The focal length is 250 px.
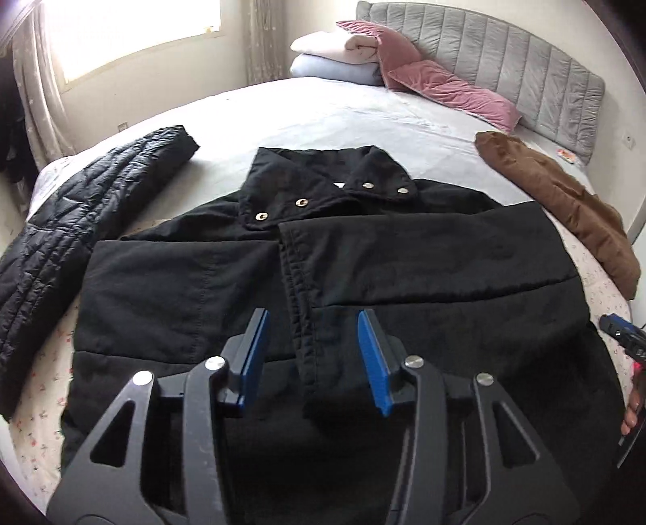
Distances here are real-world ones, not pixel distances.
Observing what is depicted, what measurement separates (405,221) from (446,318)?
0.306ft

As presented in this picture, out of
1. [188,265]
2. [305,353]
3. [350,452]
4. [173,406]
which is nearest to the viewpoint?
[173,406]

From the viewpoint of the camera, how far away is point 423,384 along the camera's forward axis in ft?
0.213

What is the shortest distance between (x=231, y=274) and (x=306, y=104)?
630 millimetres

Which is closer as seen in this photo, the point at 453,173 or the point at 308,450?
the point at 308,450

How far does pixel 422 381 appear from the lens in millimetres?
67

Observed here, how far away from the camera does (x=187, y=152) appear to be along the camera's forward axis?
395 millimetres

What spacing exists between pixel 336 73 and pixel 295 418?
1.375 meters

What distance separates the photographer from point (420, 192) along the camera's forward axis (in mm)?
256

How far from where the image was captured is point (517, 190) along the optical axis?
32.8cm

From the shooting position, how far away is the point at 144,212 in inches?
12.39

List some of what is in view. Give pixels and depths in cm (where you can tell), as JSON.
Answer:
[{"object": "black jacket", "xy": [363, 263], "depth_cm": 18.2}, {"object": "black quilted coat", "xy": [61, 250]}]

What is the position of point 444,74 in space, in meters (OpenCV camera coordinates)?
(0.642, -0.893, 0.859)

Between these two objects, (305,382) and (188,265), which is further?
(188,265)

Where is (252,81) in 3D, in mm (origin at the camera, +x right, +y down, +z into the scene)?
(-526, -1441, 1652)

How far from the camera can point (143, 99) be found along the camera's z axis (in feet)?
3.933

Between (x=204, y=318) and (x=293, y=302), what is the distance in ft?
0.210

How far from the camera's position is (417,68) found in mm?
875
